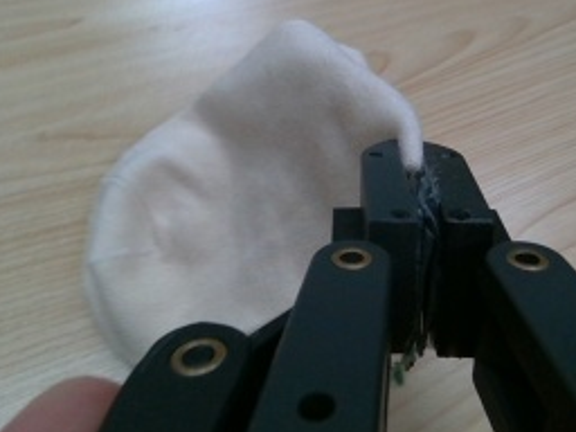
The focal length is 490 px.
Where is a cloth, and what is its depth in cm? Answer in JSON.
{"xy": [226, 190], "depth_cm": 16.1}
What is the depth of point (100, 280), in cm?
13.3
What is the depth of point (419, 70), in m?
0.220
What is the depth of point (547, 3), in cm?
26.9
